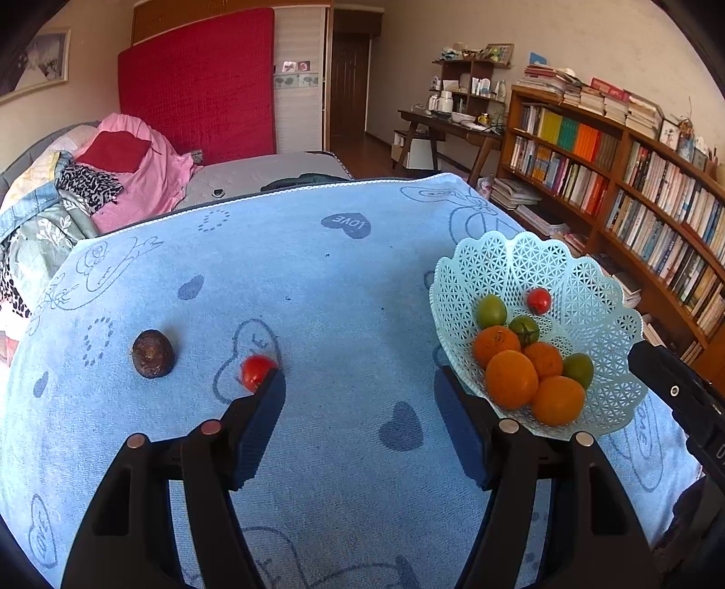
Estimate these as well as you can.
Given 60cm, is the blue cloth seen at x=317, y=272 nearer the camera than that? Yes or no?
Yes.
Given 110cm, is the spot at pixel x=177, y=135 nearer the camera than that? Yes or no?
No.
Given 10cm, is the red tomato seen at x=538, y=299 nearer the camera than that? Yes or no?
No.
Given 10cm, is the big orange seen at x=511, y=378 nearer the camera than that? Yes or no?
No.
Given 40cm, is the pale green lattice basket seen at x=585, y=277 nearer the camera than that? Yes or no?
Yes.
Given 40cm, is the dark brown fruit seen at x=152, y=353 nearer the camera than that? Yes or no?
Yes.
